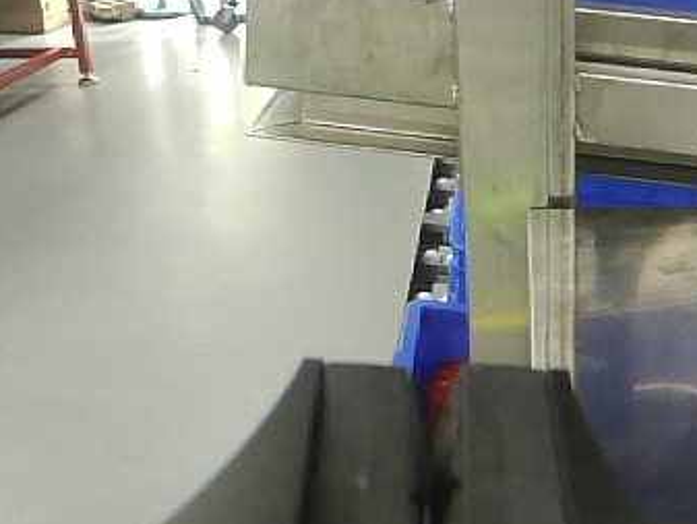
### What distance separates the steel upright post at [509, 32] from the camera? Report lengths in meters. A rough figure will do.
The steel upright post at [509, 32] sits about 0.5 metres away.

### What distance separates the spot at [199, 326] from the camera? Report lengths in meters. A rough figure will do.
The spot at [199, 326] sits about 2.3 metres away.

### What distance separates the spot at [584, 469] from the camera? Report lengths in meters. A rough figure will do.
The spot at [584, 469] sits about 0.1 metres away.

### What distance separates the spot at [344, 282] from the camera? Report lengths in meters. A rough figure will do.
The spot at [344, 282] sits about 2.5 metres away.

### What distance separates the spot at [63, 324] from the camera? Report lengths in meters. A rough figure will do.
The spot at [63, 324] sits about 2.4 metres away.

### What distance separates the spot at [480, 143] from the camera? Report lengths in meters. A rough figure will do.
The spot at [480, 143] sits about 0.5 metres away.

